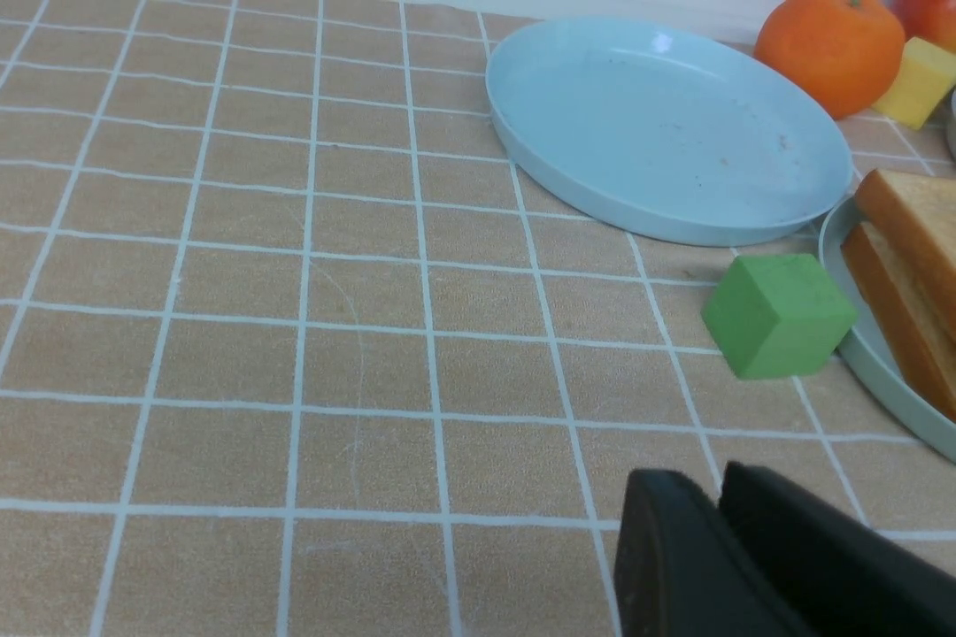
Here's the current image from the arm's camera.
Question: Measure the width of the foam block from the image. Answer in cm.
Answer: about 4.8 cm

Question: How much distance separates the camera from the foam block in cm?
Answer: about 28.7 cm

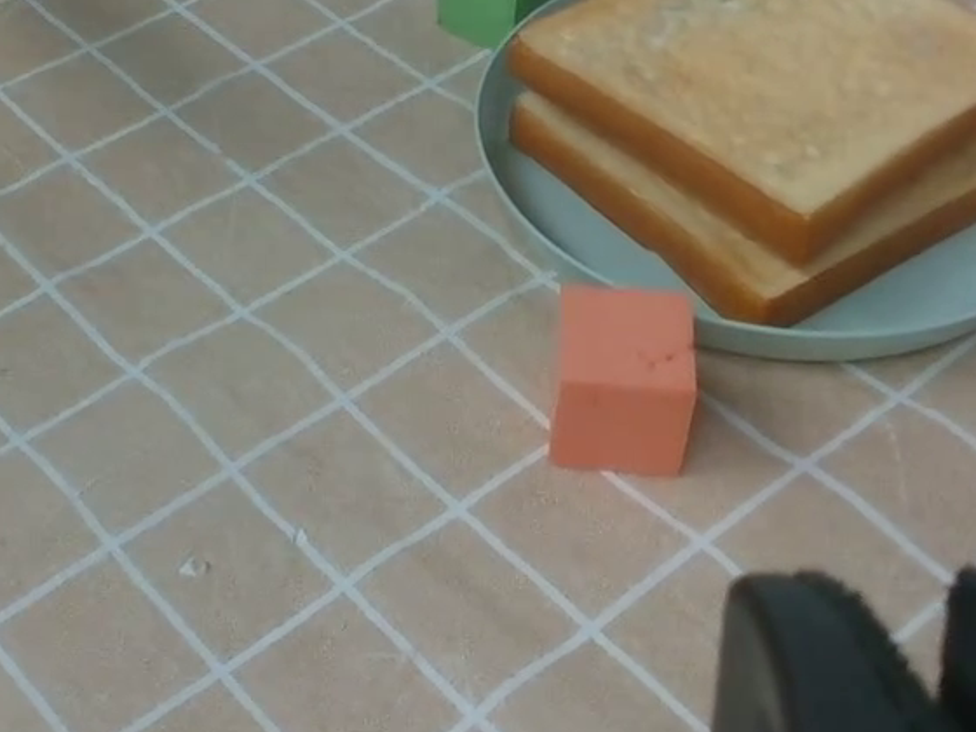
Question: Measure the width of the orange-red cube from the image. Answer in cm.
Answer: about 3.5 cm

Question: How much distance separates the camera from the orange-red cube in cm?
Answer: about 40.4 cm

